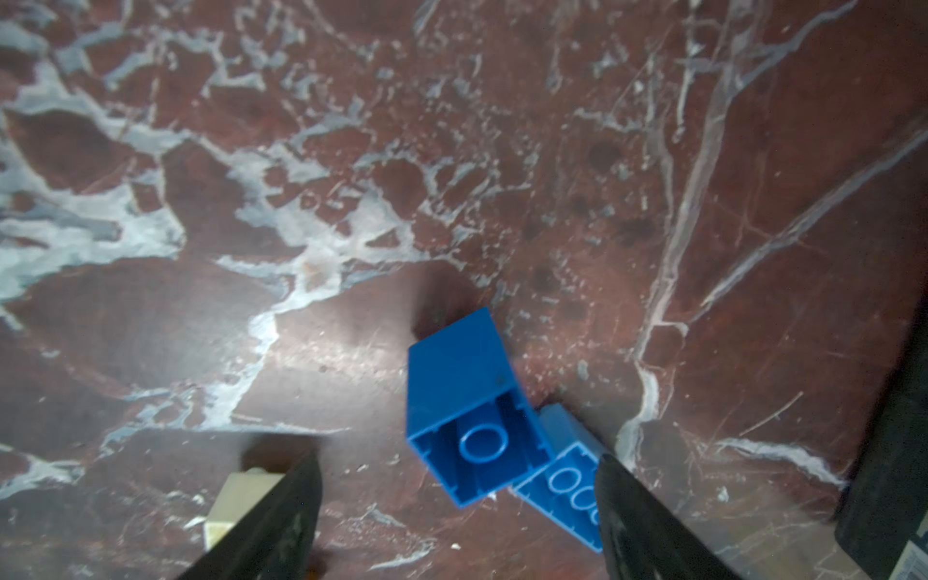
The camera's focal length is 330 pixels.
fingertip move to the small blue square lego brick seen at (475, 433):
right: 0.5cm, up: 1.0cm and forward: 0.4cm
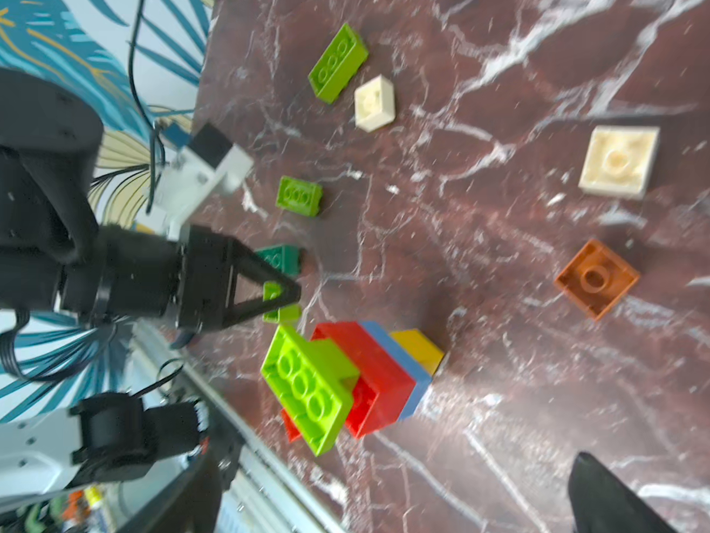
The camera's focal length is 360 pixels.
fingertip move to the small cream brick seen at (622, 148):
right: 12.9cm, up: 5.0cm and forward: 15.0cm
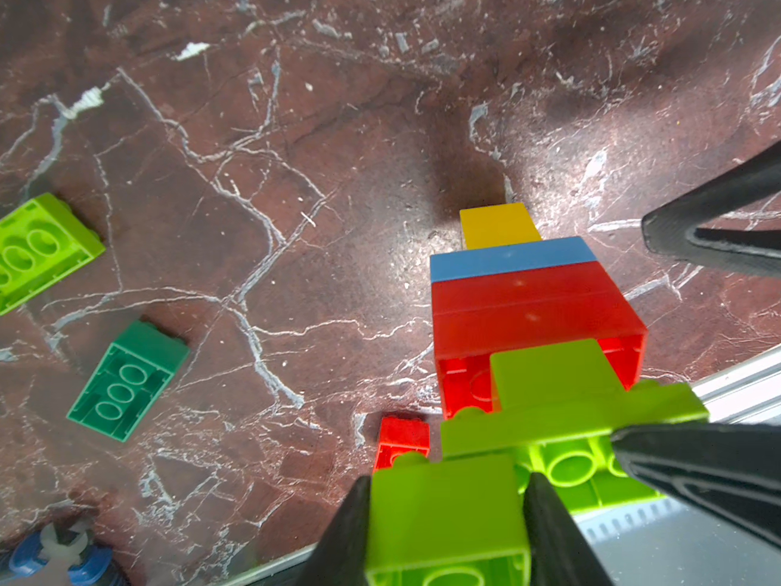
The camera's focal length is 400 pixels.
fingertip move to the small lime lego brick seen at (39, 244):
left: 19.4cm, up: 1.1cm and forward: 11.0cm
